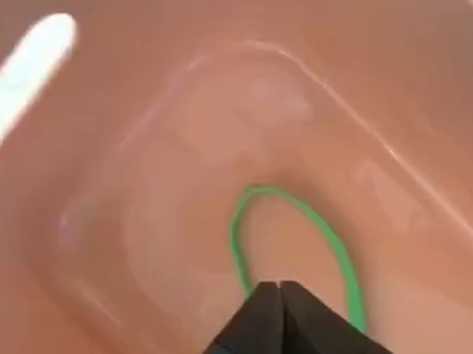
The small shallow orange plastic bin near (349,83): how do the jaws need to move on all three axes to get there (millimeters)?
right 27, up 46, forward 56
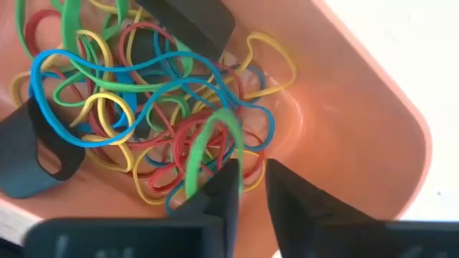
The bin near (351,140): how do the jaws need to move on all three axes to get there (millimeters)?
right 52, up 9, forward 11
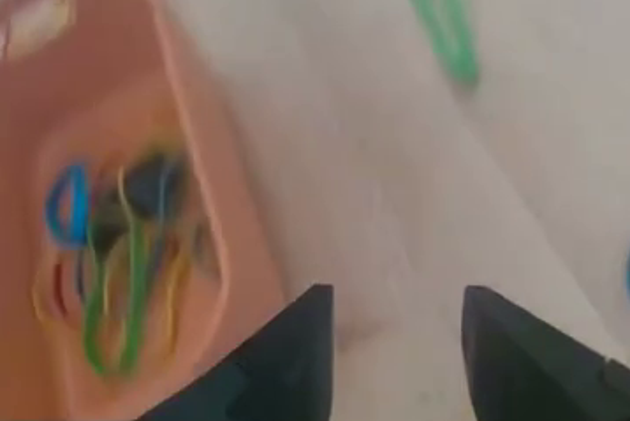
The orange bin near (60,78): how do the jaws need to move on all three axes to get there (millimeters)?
left 160, up 24, forward 209
